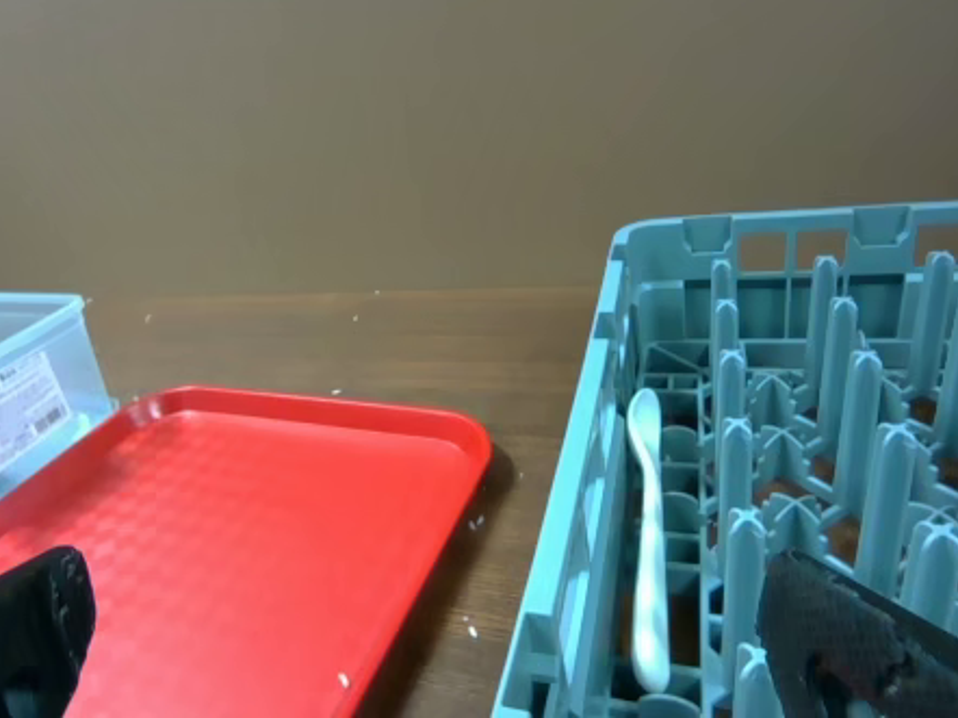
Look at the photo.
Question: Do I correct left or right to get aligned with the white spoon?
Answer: right

